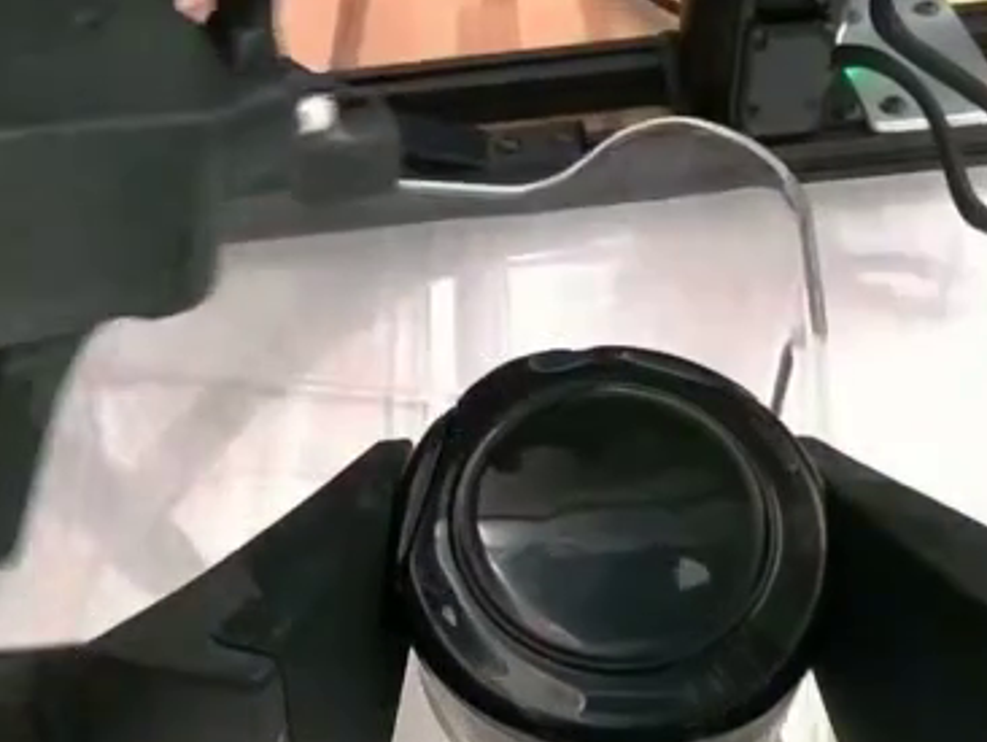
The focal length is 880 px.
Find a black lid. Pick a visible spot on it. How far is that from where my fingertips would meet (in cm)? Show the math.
Where the fingertips would meet: pixel (609, 477), depth ≈ 10.9 cm
Black lid: pixel (610, 551), depth ≈ 8.2 cm
Forward = object depth - fingertip depth = 8.2 - 10.9 = -2.7 cm
Right of the fingertips ≈ -0.2 cm
Down from the fingertips ≈ 0.3 cm
Straight-line distance = √(forward² + right² + down²) = √((-2.7)² + (-0.2)² + 0.3²) = 2.7 cm
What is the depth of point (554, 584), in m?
0.080
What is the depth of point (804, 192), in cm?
32.1
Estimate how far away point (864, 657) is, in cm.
8.1
